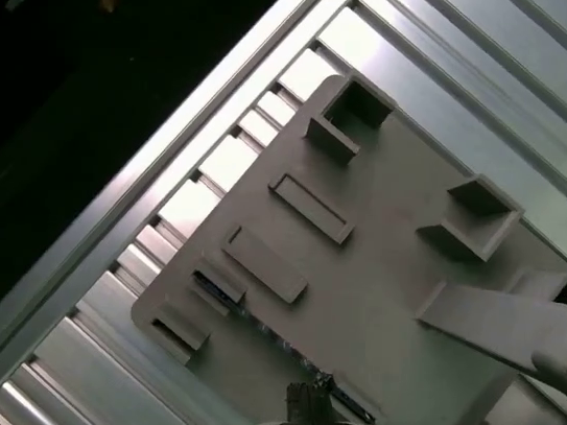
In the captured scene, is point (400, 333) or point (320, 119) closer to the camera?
point (320, 119)

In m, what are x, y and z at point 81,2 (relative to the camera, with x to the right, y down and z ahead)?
(-0.531, -0.552, 1.097)

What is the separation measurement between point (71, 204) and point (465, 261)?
102.9 centimetres

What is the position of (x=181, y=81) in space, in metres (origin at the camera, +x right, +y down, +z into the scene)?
(-0.265, -0.337, 1.081)

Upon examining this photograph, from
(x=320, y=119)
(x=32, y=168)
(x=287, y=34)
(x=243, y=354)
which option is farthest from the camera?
(x=32, y=168)

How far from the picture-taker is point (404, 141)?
0.271 meters

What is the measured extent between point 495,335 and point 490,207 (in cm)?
9.8

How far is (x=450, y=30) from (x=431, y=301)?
183 mm

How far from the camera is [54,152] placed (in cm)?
105.4

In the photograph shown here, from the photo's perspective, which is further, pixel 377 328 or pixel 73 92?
pixel 73 92

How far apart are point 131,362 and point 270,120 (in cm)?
18.2

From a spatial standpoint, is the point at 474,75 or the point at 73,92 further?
the point at 73,92

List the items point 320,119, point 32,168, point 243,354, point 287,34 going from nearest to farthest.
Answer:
point 320,119 → point 243,354 → point 287,34 → point 32,168

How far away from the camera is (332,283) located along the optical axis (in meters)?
0.261

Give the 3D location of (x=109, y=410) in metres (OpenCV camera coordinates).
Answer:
(-0.112, 0.127, 0.257)

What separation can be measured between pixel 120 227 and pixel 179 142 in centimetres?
6.7

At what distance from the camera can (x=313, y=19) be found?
283 mm

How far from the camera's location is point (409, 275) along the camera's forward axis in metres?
0.263

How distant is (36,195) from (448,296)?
108.5 centimetres

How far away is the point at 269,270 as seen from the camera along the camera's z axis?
25.2 cm

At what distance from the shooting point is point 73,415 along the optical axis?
0.257 m

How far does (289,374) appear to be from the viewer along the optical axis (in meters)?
0.256

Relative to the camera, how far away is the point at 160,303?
0.259 metres
